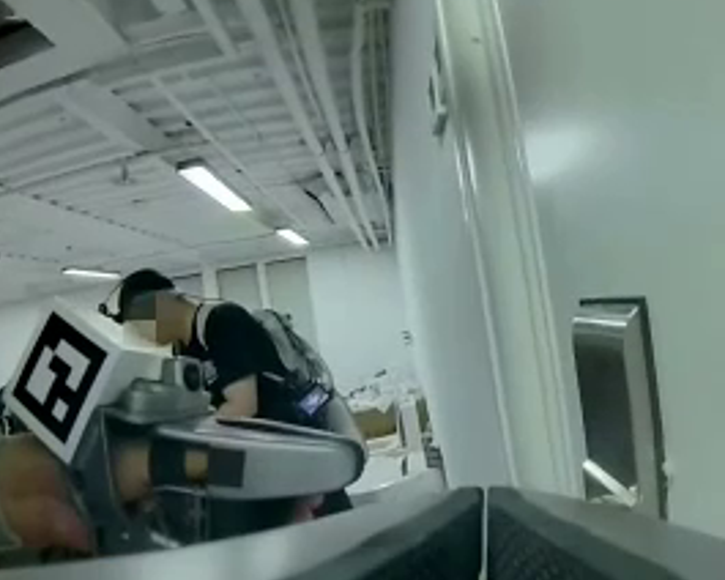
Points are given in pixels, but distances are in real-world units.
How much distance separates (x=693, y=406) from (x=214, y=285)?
4562 mm

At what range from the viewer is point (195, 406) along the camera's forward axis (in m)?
0.244

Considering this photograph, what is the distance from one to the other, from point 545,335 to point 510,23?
0.254 m

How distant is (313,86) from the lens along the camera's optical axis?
77.94 inches

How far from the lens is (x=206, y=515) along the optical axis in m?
0.206

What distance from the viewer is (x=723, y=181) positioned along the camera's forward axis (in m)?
0.101

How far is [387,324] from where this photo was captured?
3.904 metres

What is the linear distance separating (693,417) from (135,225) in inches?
175.12

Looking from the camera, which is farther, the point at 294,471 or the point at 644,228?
the point at 294,471

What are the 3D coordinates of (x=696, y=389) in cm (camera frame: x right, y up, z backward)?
(13.2, -4.2, -12.8)

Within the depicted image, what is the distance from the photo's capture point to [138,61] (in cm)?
189.5

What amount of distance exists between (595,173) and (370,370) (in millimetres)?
3809

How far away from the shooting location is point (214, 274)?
14.389 feet

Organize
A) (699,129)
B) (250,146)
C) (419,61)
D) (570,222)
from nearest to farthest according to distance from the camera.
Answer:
(699,129) → (570,222) → (419,61) → (250,146)

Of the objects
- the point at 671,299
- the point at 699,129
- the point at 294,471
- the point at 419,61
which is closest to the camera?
the point at 699,129

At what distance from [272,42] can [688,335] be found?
6.204 feet

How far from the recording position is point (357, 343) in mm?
3966

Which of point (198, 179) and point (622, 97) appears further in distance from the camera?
point (198, 179)

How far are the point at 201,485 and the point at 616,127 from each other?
0.875 feet

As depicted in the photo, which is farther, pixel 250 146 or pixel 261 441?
pixel 250 146

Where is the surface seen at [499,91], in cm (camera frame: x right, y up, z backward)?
(10.9, 17.3, -32.3)

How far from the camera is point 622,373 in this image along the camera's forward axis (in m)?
0.172

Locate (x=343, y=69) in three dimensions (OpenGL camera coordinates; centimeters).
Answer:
(-13.4, 105.6, -192.4)
